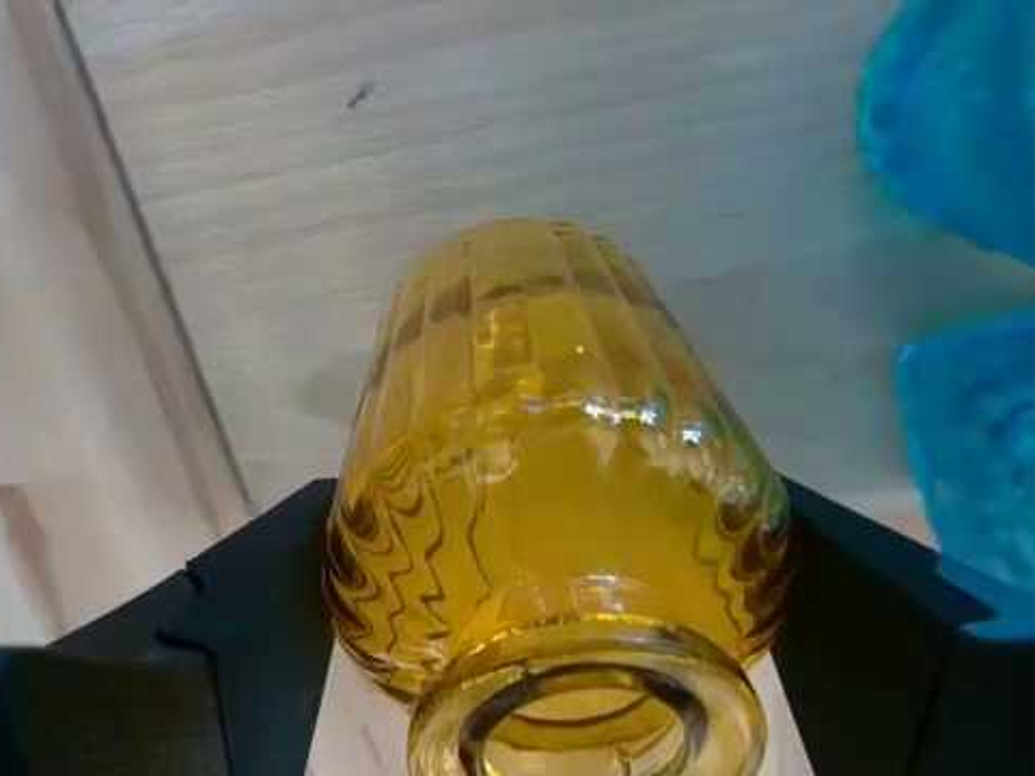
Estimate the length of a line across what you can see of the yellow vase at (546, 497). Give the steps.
True span ≈ 5.2 cm
Edge pixels: (337, 497), (783, 497)
Span in the image = 783 - 337 = 446 px
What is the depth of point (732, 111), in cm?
15.5
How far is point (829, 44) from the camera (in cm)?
14.8
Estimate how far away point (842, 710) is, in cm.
7.6
